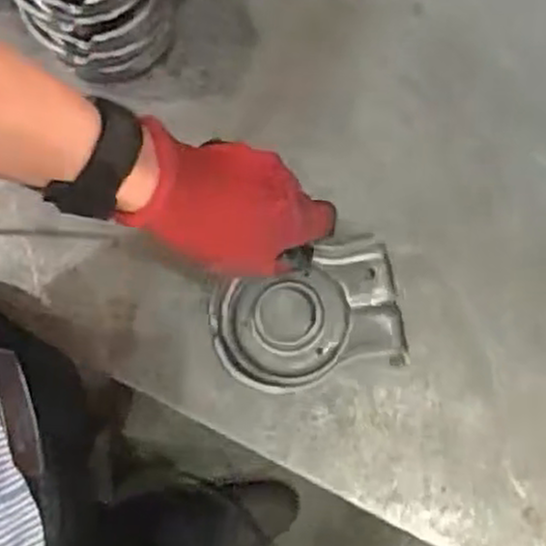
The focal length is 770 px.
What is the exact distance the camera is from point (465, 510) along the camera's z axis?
1.659 ft

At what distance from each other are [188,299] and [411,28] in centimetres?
26.4

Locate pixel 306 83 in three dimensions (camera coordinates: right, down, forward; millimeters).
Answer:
(25, -140, 568)

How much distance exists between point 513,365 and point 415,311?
7.5 centimetres

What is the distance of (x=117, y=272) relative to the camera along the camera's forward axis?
0.54 metres

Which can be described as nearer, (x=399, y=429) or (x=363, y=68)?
(x=399, y=429)

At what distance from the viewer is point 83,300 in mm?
536

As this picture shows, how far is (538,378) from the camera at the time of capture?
525mm

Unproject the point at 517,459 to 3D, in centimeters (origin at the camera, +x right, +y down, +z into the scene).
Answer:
(16.1, 12.3, 51.3)

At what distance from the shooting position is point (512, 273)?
544 millimetres

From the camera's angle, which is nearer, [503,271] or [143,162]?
[143,162]

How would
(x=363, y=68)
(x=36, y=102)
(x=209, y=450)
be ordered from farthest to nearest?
(x=209, y=450) → (x=363, y=68) → (x=36, y=102)

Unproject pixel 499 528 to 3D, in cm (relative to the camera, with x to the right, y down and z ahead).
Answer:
(14.6, 16.4, 50.3)

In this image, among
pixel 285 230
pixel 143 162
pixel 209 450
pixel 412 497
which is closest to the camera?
pixel 143 162

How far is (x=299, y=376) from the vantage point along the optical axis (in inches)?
20.15

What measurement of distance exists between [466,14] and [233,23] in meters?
0.18

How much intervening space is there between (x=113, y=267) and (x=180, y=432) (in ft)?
2.41

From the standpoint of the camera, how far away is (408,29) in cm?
57.9

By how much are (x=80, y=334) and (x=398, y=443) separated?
0.23 metres

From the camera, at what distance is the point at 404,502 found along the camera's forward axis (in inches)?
19.93

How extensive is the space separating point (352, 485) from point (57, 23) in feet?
1.18

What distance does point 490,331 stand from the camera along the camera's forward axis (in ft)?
1.75

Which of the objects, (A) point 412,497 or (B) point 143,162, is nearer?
(B) point 143,162
